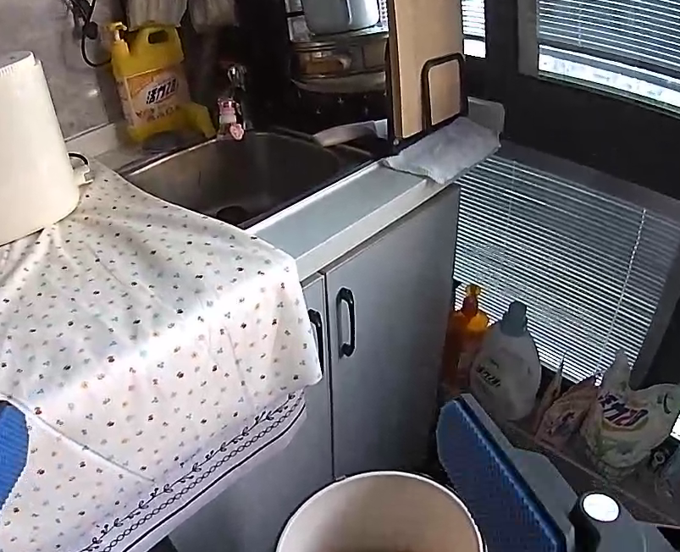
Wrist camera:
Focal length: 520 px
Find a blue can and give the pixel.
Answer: blue can not found
